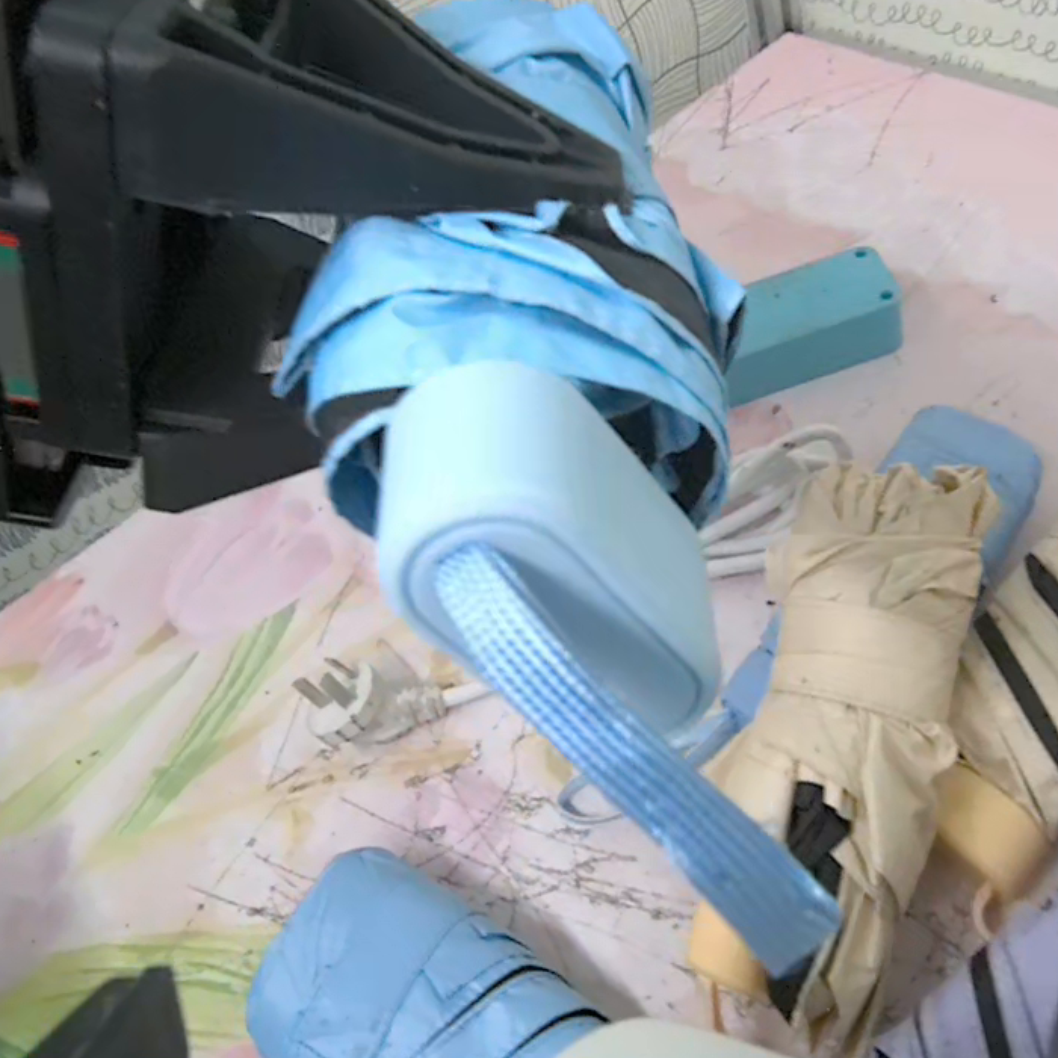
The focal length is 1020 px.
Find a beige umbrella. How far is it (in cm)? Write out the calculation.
Location: (838, 759)
Edge pixels: (753, 720), (941, 772)
Span in pixels = √((941 − 753)² + (772 − 720)²) = 195 px
Real span ≈ 5.9 cm
Depth = focal length × real span ÷ span in pixels = 1020 × 5.9 ÷ 195 = 30.9 cm
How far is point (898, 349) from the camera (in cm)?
52.4
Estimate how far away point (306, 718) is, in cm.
46.8
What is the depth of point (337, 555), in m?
0.532
